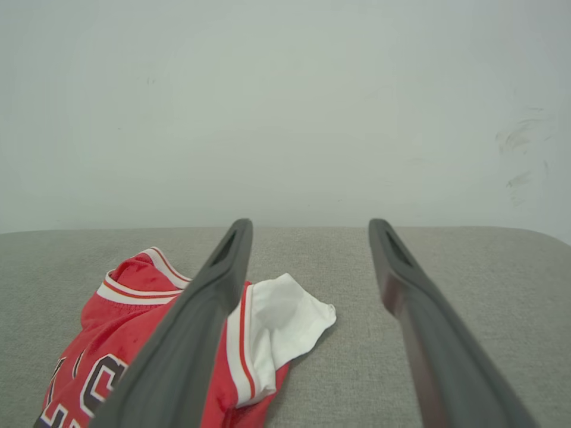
camera range to point (562, 367) (cm): 21.5
distance point (562, 367) to point (272, 248) (cm): 33.1
point (67, 34) depth value (cm): 59.8
camera depth of point (89, 35) (cm): 59.2
point (510, 362) observed depth (cm): 22.5
depth to point (570, 116) (cm): 49.2
point (272, 248) observed depth (cm): 41.8
